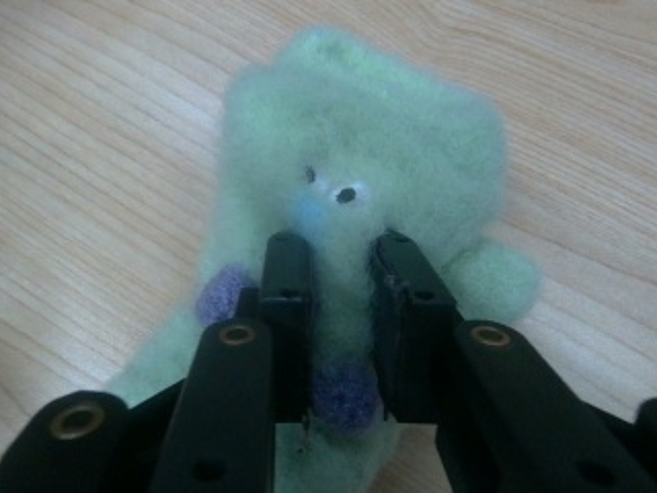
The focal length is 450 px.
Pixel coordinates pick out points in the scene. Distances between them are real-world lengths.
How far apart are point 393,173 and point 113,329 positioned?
9.4 cm

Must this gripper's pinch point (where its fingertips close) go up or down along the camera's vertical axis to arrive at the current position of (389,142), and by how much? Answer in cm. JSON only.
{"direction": "up", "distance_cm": 2.8}

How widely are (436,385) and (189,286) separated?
84mm

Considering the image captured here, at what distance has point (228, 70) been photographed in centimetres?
15.4

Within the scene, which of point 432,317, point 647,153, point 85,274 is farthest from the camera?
point 647,153

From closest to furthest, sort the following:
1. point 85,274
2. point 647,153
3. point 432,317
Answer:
point 432,317 → point 85,274 → point 647,153

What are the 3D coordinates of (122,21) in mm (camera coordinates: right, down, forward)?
(-77, -84, 159)

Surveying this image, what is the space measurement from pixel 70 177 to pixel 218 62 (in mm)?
64

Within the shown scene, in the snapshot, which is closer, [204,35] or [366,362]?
[366,362]

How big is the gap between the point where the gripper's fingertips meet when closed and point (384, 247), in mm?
33

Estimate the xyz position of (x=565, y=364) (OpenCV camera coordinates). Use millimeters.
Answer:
(66, 33, 131)

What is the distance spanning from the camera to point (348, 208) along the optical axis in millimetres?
84

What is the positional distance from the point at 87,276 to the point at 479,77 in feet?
0.477

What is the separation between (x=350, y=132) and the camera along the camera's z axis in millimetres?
86

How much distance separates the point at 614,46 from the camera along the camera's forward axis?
164 millimetres

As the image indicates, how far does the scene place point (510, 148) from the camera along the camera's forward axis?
0.150 m

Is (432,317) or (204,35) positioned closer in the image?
(432,317)

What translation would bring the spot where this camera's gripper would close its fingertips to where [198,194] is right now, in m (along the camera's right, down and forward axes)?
(-0.042, -0.025, 0.028)

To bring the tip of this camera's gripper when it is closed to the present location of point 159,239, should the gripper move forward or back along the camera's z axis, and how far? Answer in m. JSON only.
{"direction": "forward", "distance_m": 0.023}

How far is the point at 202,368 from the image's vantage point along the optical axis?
59mm

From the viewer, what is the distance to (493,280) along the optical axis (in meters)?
0.094

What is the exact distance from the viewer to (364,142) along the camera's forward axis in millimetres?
86

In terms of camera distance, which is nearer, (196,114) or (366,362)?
(366,362)

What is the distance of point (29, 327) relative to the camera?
0.126 metres

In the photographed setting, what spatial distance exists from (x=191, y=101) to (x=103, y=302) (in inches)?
2.89

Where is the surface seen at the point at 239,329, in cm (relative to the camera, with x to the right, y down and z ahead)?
(-1.4, 1.3, 6.7)
